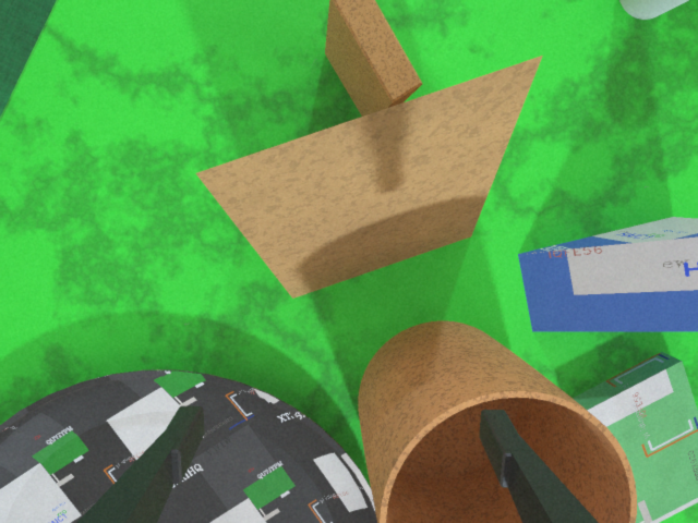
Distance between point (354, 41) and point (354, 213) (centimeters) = 5.8
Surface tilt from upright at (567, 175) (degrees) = 90
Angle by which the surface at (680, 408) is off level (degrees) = 10
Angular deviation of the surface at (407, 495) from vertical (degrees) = 1
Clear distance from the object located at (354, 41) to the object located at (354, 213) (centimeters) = 0.6
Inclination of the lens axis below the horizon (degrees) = 82
